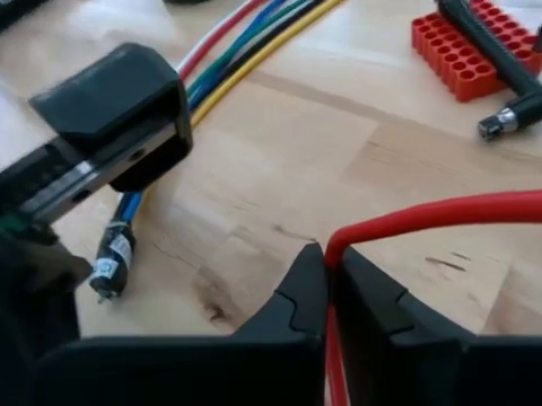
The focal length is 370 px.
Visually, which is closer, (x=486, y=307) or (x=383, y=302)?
(x=383, y=302)

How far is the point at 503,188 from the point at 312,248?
0.102 m

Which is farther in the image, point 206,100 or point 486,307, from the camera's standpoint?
point 206,100

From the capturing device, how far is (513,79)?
16.4 centimetres

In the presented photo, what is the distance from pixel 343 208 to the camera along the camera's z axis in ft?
0.560

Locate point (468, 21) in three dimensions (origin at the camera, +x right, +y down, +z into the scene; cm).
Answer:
(10.5, -9.7, 18.7)

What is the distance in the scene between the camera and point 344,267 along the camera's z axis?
0.089 m

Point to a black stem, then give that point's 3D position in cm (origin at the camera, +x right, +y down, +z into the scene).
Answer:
[499, 56], at (11.2, -7.1, 17.0)

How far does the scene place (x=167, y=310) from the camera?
0.168 m

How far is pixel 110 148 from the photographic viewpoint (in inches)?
4.05

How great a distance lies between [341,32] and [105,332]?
0.231 metres

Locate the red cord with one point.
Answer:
[334,239]

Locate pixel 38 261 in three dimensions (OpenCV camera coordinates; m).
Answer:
(-0.062, 0.016, 0.103)

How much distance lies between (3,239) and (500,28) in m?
0.233

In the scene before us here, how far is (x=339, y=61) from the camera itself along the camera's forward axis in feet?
0.765

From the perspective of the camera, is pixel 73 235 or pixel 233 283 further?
pixel 73 235

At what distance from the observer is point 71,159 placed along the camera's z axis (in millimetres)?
100

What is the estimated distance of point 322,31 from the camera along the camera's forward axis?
0.259 metres

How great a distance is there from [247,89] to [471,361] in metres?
0.228
